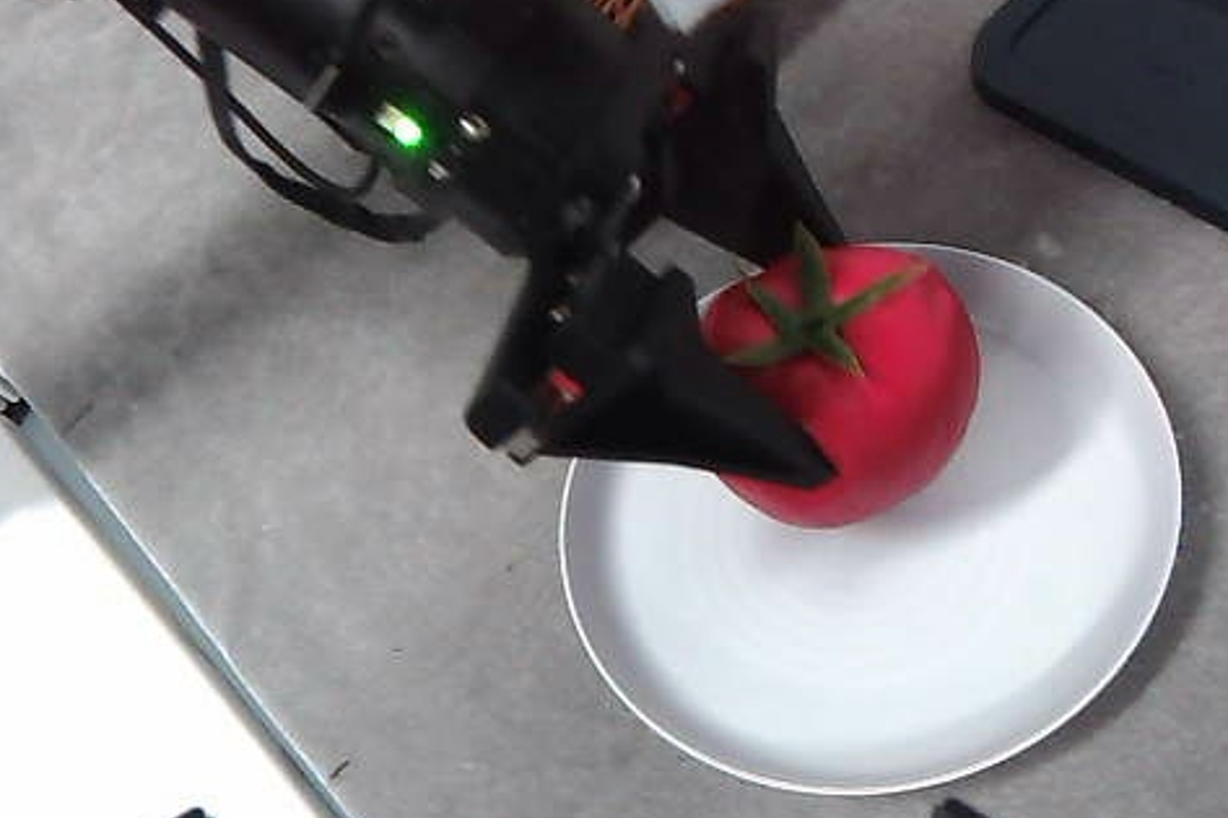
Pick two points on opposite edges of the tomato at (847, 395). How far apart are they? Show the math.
Actual size ≈ 7.6 cm
Edges: (828, 246), (863, 517)
Apparent size = √((863 - 828)² + (517 - 246)²) = 273 px
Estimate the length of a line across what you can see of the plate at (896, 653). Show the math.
Actual size ≈ 18.0 cm
Edges: (639, 716), (1143, 372)
Apparent size = √((1143 - 639)² + (716 - 372)²) = 610 px
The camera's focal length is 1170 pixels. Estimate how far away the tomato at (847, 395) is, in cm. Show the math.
Distance = focal length · actual size / apparent size = 1170 · 7.6 / 273 = 32.6 cm
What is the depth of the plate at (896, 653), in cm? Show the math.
Distance = focal length · actual size / apparent size = 1170 · 18.0 / 610 = 34.5 cm
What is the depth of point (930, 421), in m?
0.32
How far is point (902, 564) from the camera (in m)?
0.36
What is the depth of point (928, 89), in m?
0.43
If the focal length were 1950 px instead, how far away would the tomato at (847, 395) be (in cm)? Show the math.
Distance = focal length · actual size / apparent size = 1950 · 7.6 / 273 = 54.3 cm
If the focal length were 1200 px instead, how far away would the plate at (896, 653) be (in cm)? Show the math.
Distance = focal length · actual size / apparent size = 1200 · 18.0 / 610 = 35.4 cm
